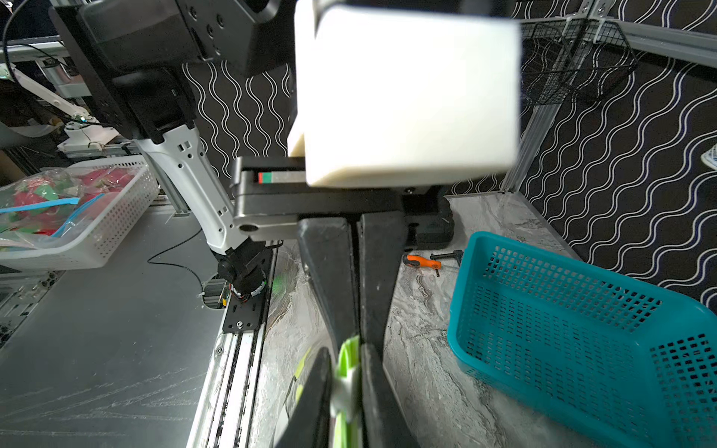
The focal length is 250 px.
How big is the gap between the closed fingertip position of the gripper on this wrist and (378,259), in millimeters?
39

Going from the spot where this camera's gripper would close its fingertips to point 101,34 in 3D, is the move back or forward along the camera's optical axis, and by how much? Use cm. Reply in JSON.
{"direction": "forward", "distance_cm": 13.9}

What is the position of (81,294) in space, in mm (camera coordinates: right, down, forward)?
(-582, 151, 544)

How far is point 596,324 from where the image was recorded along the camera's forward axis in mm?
479

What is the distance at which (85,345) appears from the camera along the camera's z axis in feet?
1.545

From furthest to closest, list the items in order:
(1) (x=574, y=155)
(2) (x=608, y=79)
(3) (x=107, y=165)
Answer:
1. (3) (x=107, y=165)
2. (1) (x=574, y=155)
3. (2) (x=608, y=79)

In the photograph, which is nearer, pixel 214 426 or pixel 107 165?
pixel 214 426

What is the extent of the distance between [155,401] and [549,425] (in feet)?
2.048

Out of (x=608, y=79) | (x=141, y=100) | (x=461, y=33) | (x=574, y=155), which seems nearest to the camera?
(x=461, y=33)

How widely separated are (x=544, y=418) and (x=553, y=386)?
0.180 ft

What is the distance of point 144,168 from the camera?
70.0 cm

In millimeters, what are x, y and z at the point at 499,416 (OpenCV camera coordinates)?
(237, 287, 393)

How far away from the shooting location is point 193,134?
13.67 inches

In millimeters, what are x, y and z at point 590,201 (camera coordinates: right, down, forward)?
(572, -41, 592)

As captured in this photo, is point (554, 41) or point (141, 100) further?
point (554, 41)

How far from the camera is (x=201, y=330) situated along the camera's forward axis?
0.489 metres

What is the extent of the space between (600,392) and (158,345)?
0.772m

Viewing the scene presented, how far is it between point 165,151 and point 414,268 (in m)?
0.503

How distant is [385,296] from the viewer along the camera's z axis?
0.343 ft

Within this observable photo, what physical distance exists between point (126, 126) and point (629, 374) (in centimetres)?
82.5

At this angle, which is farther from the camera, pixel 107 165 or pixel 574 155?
pixel 107 165

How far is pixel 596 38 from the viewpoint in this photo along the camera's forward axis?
53.2 centimetres

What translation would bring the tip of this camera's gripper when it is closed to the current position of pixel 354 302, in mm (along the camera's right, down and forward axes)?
(2, -19, 8)

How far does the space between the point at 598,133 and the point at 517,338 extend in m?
0.471

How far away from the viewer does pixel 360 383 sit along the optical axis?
0.288ft

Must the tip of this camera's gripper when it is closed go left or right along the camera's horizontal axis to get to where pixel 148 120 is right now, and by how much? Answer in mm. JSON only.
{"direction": "left", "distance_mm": 241}

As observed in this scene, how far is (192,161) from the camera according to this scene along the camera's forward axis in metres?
0.352
